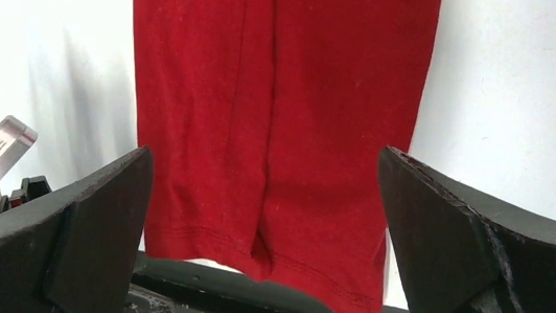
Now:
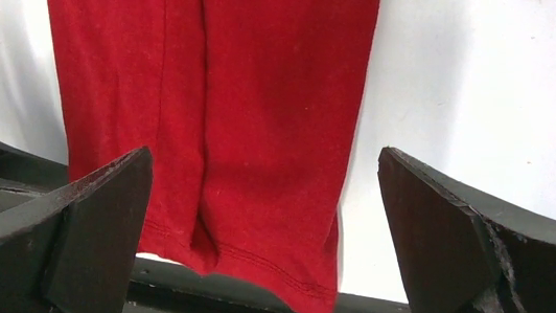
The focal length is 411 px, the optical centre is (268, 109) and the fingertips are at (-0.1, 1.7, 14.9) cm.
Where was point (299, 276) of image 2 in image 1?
[348, 287]
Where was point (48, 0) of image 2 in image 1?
[134, 34]
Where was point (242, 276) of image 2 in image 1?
[294, 285]
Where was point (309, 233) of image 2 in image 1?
[361, 248]
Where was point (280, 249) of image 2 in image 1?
[332, 261]
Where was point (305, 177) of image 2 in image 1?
[360, 196]
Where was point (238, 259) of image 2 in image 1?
[291, 268]
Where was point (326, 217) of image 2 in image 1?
[377, 233]
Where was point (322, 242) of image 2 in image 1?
[372, 257]
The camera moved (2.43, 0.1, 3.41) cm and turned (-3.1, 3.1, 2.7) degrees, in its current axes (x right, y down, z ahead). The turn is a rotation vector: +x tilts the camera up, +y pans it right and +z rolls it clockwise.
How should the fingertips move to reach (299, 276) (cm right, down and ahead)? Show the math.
Same point in image 1: (348, 287)
Lens distortion: small
Corrected for the turn = (348, 287) rotated by (3.1, -3.1, -2.7) degrees = (331, 256)
Disparity in x = 331 - 299 = 32 px
Pixels from centre = 331 - 268 = 63 px
Depth = (focal length * move right - pixels from centre * move ahead) / disparity = (411 * 2.43 - 63 * 3.41) / 32 = (998.73 - 214.83) / 32 = 783.9 / 32 = 24.5 cm
Right of the camera = (x - centre x) * depth / focal length = (299 - 268) * 24.5 / 411 = 1.8 cm
Down from the camera = (y - centre y) * depth / focal length = (276 - 109) * 24.5 / 411 = 10.0 cm
From the fingertips = (right, down, depth) - fingertips = (1.8, 10.0, 24.5) - (-0.1, 1.7, 14.9) = (1.9, 8.3, 9.6) cm
If I closed now, would that point be between the fingertips? no
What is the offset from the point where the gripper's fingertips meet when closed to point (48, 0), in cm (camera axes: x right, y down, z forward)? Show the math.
Same point in image 1: (134, 34)
Lens distortion: small
Corrected for the turn = (134, 34) rotated by (3.1, -3.1, -2.7) degrees = (103, 16)
Disparity in x = 103 - 48 = 55 px
Pixels from centre = 103 - 268 = -165 px
Depth = (focal length * move right - pixels from centre * move ahead) / disparity = (411 * 2.43 - (-165) * 3.41) / 55 = (998.73 - (-562.65)) / 55 = 1561.38 / 55 = 28.4 cm
Right of the camera: about -15.4 cm
Down from the camera: about -7.6 cm
From the fingertips = (right, down, depth) - fingertips = (-15.4, -7.6, 28.4) - (-0.1, 1.7, 14.9) = (-15.3, -9.3, 13.5) cm
If I closed now, would that point be between the fingertips? no
